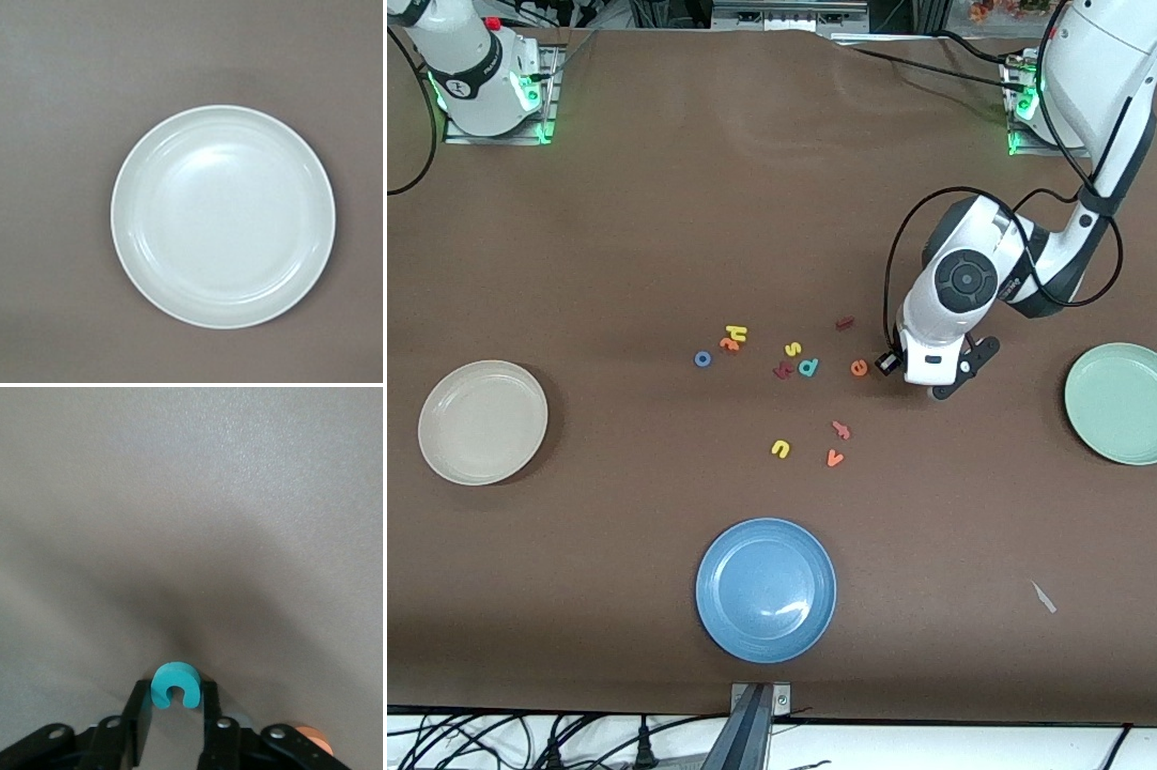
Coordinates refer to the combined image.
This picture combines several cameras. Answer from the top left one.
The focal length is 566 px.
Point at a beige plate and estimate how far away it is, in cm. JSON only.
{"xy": [222, 217], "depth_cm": 51.7}
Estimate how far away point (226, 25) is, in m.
0.494
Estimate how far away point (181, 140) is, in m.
0.502
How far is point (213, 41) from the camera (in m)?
0.497
